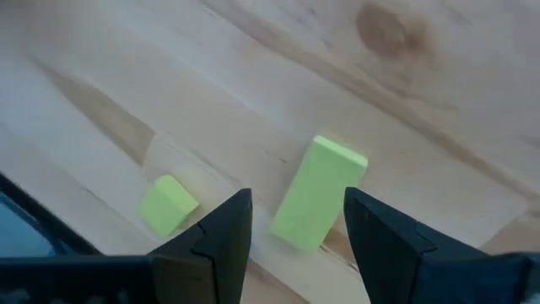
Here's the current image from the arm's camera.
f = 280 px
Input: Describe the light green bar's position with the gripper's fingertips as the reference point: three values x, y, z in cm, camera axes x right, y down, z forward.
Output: (1.4, 0.5, 4.5)
